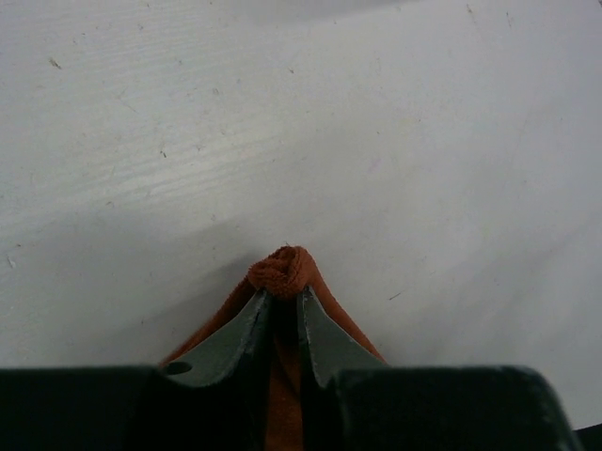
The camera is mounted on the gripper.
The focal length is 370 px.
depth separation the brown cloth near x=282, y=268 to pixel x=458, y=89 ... 4 in
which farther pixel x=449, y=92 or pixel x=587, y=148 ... Pixel x=587, y=148
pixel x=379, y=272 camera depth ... 9 in
